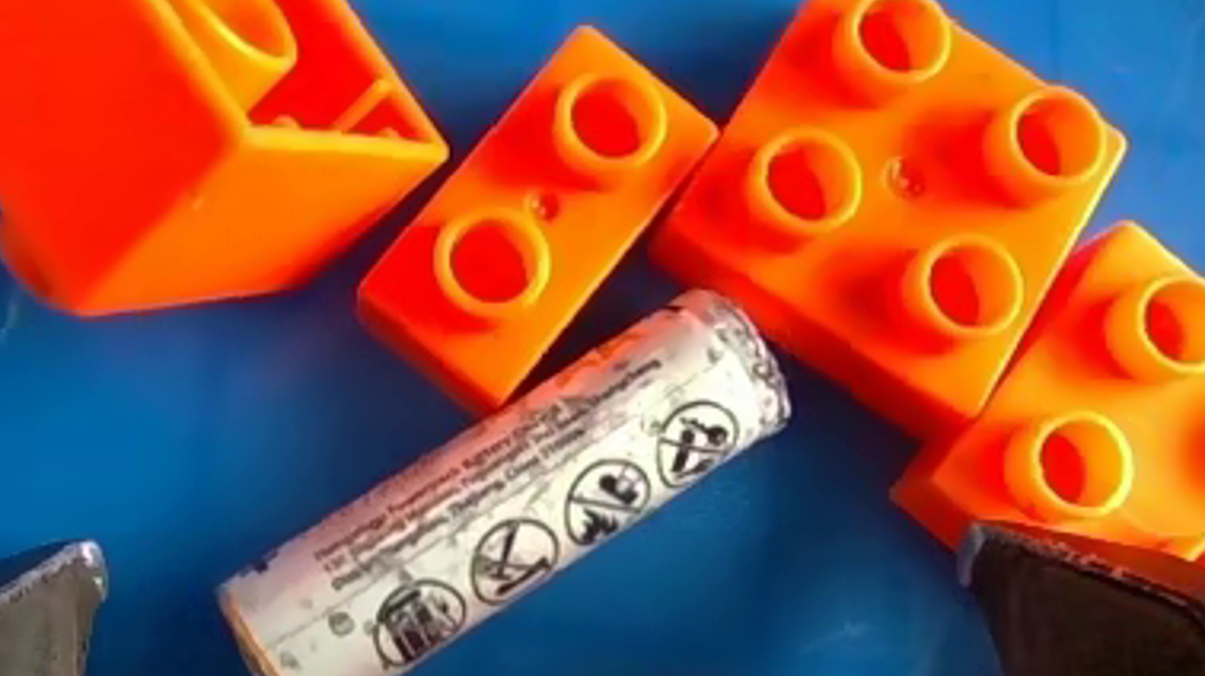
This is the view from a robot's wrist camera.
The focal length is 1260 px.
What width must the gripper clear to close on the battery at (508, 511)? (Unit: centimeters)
Somewhere near 1.4 centimeters.

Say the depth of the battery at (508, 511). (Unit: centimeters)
Close to 10.2 centimeters.

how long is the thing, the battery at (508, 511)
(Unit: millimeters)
close to 50 millimeters

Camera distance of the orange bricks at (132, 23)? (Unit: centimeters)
Maybe 8.6 centimeters.

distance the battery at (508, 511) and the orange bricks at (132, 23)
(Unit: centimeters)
Looks like 4.6 centimeters.

